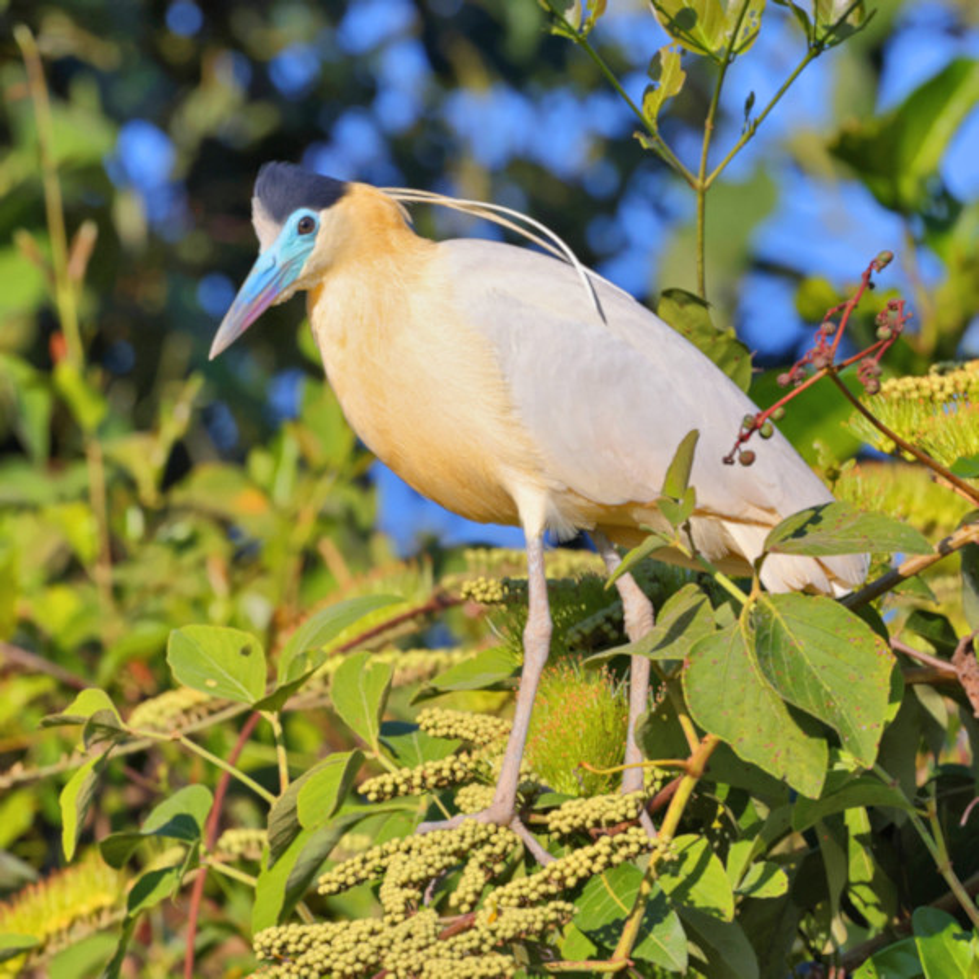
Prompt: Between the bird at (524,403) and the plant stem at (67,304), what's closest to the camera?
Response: That would be the bird.

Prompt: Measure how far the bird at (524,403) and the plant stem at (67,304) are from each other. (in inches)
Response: Straight line: 21.4in.

